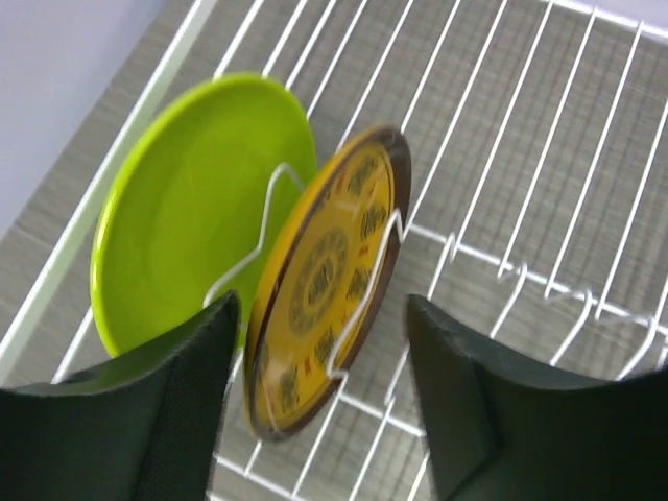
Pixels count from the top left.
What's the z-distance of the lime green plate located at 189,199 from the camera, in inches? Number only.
6.8
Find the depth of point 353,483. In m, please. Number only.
0.244
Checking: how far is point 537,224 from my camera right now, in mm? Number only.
268
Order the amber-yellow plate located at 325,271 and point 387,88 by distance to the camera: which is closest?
amber-yellow plate located at 325,271
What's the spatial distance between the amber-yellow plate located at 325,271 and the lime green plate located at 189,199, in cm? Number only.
7.0
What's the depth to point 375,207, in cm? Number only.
21.7
